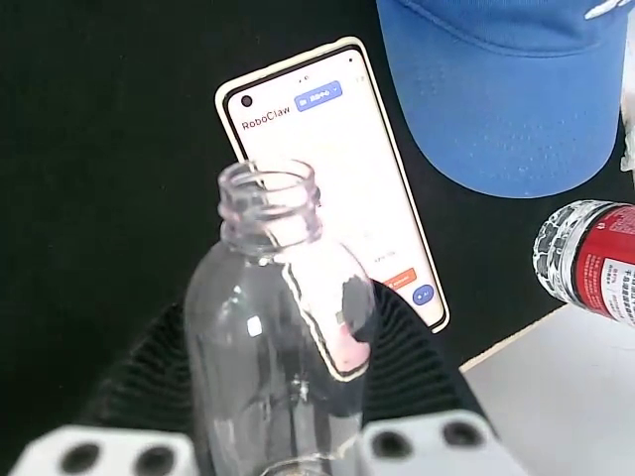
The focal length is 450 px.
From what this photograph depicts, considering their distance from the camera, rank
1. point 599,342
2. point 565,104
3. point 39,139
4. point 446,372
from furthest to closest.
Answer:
point 599,342
point 565,104
point 39,139
point 446,372

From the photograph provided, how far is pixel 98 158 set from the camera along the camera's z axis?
195mm

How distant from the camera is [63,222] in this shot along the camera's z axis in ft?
0.644

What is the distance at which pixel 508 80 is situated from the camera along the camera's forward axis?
0.219 m

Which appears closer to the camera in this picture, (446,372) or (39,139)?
(446,372)

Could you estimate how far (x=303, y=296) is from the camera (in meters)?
0.109

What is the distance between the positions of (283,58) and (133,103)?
0.069 metres

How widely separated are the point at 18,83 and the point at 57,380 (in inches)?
5.14

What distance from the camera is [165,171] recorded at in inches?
7.97

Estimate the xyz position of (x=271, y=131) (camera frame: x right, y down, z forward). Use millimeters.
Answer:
(-18, -47, 208)

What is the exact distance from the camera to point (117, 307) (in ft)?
0.686

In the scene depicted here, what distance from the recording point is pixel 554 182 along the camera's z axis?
0.813 ft

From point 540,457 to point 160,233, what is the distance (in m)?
0.283

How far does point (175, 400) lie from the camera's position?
0.091m

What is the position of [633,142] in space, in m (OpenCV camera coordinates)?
(0.196, -0.055, 0.275)

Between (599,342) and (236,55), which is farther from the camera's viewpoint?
(599,342)

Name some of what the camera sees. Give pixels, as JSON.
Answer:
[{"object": "open-necked bottle", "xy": [269, 228]}]

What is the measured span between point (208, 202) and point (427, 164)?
115mm
